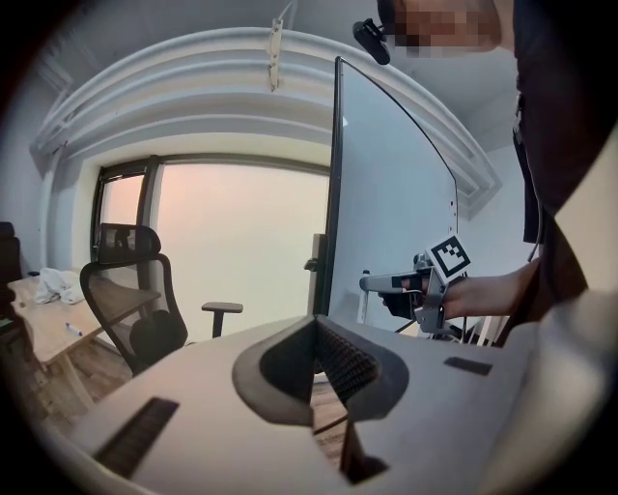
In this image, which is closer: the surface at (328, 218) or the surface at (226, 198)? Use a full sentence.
From the camera's viewpoint, the closer of the surface at (328, 218) and the surface at (226, 198) is the surface at (328, 218).
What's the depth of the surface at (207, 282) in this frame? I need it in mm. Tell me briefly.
The depth of the surface at (207, 282) is 1050 mm.
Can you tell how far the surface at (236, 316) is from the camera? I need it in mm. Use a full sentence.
In this image, the depth of the surface at (236, 316) is roughly 1116 mm.
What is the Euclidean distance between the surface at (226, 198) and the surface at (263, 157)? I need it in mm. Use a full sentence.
As the crow flies, the surface at (226, 198) to the surface at (263, 157) is 467 mm.
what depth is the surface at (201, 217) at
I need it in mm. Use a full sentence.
The range from the camera to the surface at (201, 217) is 1024 mm.
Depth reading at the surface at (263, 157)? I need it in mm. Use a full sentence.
The surface at (263, 157) has a depth from the camera of 1094 mm.
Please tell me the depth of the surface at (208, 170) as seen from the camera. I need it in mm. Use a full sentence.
The distance between the camera and the surface at (208, 170) comes out to 1011 mm.
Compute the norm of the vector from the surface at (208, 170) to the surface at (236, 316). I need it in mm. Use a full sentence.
The distance from the surface at (208, 170) to the surface at (236, 316) is 1285 mm.
